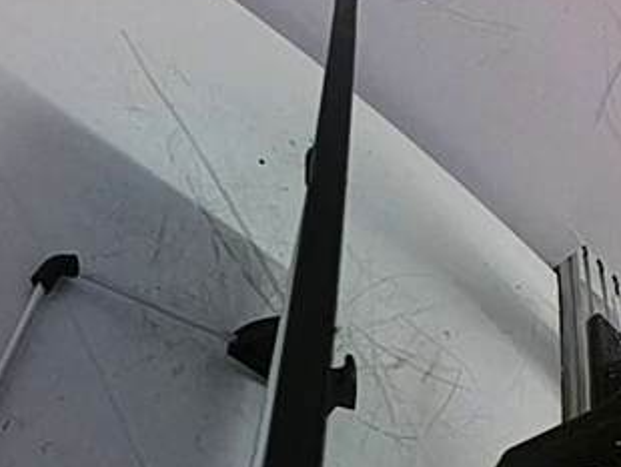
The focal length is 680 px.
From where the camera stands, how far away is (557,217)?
0.676 metres

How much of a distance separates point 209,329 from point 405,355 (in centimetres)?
14.6

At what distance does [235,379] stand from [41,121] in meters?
0.184

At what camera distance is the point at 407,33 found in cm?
63.1

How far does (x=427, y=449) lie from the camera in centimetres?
38.7

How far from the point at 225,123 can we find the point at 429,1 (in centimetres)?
25.9

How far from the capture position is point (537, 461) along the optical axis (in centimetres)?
18.6

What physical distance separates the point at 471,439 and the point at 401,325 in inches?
3.52

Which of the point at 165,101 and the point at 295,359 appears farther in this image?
the point at 165,101

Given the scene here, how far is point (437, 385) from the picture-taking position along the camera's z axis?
0.433m

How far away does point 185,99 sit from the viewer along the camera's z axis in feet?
1.536

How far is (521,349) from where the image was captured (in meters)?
0.535

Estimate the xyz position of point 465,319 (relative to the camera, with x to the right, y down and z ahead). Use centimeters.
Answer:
(11.9, 6.4, 50.8)

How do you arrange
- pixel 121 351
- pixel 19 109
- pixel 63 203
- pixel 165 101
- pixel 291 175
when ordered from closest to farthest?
1. pixel 121 351
2. pixel 63 203
3. pixel 19 109
4. pixel 165 101
5. pixel 291 175

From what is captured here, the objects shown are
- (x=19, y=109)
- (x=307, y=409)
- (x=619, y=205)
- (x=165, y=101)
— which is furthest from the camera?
(x=619, y=205)

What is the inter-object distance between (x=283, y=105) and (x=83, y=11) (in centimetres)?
17.6

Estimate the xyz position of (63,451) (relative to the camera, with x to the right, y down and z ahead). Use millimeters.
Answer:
(-100, 87, 252)

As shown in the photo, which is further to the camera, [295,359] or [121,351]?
[121,351]

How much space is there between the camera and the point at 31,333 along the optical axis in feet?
0.915

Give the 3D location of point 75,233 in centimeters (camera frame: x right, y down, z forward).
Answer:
(-11.8, -0.1, 33.1)

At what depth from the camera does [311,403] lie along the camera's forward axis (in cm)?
8.1

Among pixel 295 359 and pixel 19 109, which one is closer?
pixel 295 359

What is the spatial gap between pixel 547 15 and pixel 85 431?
1.739 ft
